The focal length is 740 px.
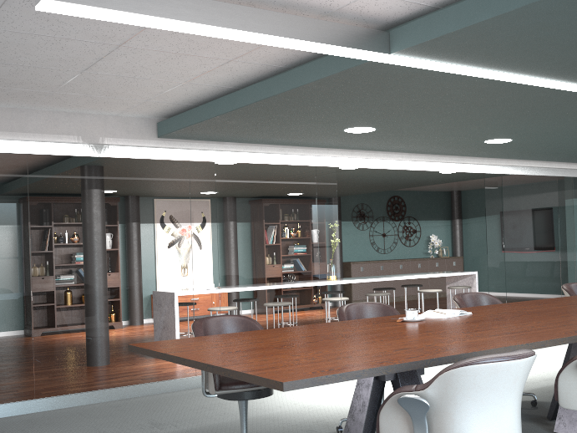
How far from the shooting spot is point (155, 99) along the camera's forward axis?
17.3ft

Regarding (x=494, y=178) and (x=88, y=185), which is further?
(x=494, y=178)

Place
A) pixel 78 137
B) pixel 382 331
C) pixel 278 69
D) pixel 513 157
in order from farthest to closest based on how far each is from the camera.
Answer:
1. pixel 513 157
2. pixel 78 137
3. pixel 278 69
4. pixel 382 331

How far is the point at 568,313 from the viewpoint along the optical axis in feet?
13.1

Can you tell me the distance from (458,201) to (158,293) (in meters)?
10.7

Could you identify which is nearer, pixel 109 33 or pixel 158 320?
pixel 109 33

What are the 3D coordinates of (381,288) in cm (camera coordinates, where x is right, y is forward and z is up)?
(130, 1026, -101)

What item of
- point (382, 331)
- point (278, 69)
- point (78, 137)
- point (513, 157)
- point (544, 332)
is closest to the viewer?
point (544, 332)

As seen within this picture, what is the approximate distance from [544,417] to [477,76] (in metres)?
2.18

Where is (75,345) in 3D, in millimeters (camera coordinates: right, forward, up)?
(-1596, 5669, -972)

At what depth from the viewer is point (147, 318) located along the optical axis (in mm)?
5974

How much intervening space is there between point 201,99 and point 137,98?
439mm

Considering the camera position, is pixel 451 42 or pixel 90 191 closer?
pixel 451 42

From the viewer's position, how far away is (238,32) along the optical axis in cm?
311

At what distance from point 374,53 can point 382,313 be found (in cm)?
181

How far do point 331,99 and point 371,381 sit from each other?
6.41 ft

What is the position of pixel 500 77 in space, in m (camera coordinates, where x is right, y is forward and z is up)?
(1.16, 4.01, 0.76)

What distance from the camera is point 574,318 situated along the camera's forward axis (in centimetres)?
372

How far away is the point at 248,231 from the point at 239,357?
3.63m

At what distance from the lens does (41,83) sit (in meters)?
4.71

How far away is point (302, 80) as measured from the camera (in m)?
4.19

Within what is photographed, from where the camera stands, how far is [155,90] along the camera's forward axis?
4.99 metres

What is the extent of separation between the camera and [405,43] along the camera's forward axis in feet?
11.3
